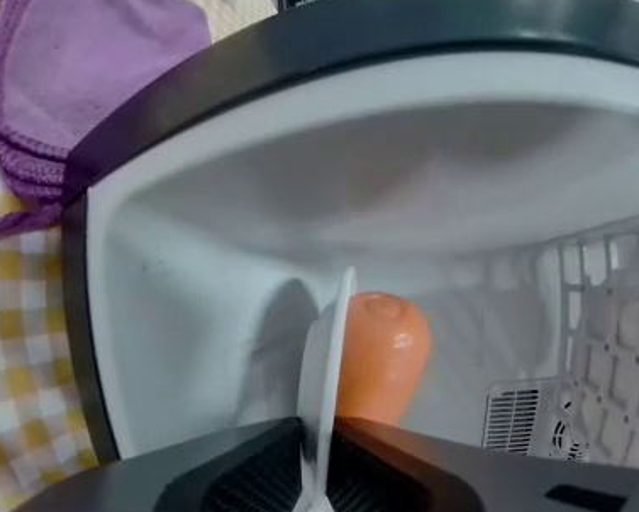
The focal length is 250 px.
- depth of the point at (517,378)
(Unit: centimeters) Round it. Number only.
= 18
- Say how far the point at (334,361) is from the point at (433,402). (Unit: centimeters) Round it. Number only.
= 17
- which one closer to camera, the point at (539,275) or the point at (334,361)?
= point at (334,361)
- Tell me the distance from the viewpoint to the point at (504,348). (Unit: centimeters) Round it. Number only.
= 18
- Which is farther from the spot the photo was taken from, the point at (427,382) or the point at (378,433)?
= point at (427,382)
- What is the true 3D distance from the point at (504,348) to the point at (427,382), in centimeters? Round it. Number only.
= 7
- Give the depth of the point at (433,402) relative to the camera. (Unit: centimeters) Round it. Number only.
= 20
